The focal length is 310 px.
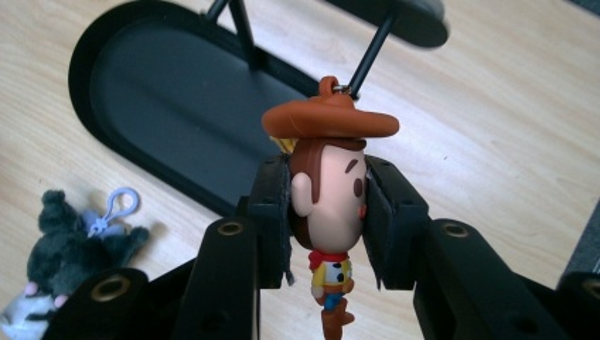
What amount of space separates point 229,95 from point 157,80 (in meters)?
0.08

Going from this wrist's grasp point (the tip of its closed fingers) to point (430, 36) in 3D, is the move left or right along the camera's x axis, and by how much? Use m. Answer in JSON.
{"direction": "right", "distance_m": 0.048}

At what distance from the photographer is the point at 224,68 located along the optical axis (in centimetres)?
31.6

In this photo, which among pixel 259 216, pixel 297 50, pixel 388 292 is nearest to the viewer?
pixel 259 216

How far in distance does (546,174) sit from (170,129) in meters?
0.39

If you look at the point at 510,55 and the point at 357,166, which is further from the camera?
the point at 510,55

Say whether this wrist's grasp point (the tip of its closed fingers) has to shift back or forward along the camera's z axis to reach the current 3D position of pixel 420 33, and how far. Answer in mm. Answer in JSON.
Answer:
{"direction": "forward", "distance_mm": 21}

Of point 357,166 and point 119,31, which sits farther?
point 119,31

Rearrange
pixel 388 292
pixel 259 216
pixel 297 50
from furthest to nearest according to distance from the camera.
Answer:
pixel 297 50, pixel 388 292, pixel 259 216

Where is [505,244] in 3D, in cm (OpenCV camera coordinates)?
(20.6, 7.5, 30.5)

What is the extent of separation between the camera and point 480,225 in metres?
0.31

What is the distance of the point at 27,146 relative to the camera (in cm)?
31.4

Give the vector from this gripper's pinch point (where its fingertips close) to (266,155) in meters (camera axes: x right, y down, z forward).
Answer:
(-0.042, -0.021, 0.198)

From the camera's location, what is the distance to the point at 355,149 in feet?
0.28

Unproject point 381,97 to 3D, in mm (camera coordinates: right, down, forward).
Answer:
(84, -75, 317)

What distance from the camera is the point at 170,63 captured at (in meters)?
0.32

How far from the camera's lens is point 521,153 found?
12.28 inches

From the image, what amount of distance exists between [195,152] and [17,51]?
0.718 ft

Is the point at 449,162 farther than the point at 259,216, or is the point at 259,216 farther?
the point at 449,162

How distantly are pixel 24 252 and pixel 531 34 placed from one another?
22.30 inches

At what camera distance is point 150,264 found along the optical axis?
0.998 ft

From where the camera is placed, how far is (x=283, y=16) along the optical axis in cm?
32.5

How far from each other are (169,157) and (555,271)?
0.40 meters

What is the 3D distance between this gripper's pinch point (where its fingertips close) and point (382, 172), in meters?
0.03

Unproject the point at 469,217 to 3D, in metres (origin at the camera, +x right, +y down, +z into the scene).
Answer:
(0.170, 0.048, 0.307)

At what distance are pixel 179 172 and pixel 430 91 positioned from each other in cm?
27.1

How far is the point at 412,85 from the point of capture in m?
0.32
